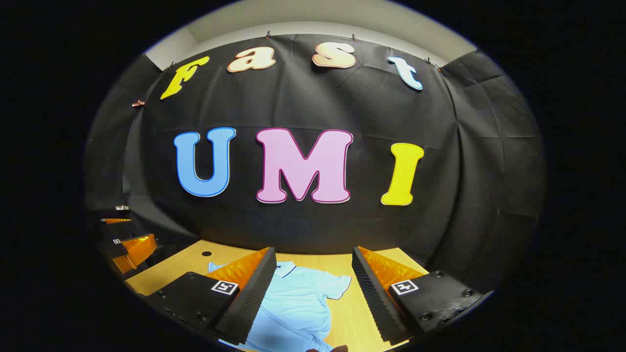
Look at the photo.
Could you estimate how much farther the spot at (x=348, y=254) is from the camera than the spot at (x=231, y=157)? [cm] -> It's 12.9 cm deeper.
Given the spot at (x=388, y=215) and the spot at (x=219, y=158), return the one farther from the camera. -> I think the spot at (x=388, y=215).
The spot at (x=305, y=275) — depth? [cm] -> It's about 49.7 cm away.
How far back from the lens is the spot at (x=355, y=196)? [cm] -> Roughly 59.9 cm from the viewpoint.
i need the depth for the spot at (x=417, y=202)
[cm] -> Approximately 61.8 cm.
